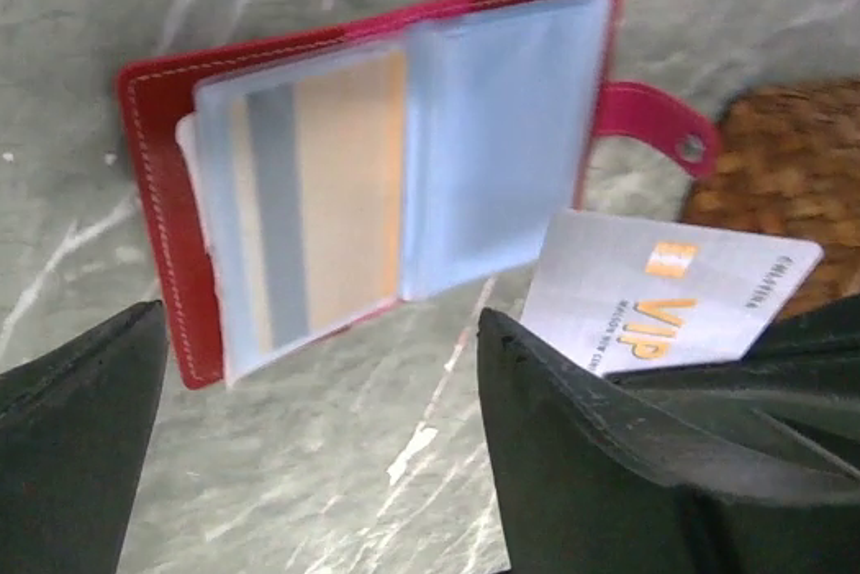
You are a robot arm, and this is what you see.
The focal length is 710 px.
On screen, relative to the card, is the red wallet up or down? up
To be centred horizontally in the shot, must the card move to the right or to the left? left
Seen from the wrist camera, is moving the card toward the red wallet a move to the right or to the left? left
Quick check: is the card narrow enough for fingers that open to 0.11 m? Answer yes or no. yes
